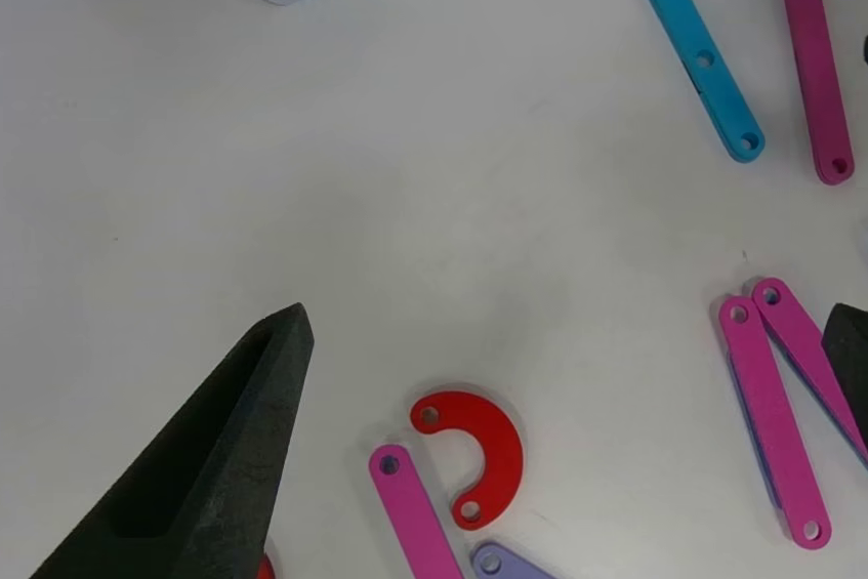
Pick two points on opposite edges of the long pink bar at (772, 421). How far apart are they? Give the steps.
Real size ≈ 13.0 cm
Edge pixels: (731, 297), (815, 548)
Size in the image = √((815 - 731)² + (548 - 297)²) = 265 px
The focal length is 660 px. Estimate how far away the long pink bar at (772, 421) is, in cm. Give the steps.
Depth = focal length · real size / size in the image = 660 · 13.0 / 265 = 32.4 cm
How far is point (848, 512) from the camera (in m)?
0.335
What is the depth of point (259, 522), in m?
0.098
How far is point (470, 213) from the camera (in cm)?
34.1
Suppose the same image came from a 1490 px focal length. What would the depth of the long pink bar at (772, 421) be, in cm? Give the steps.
Depth = focal length · real size / size in the image = 1490 · 13.0 / 265 = 73.1 cm
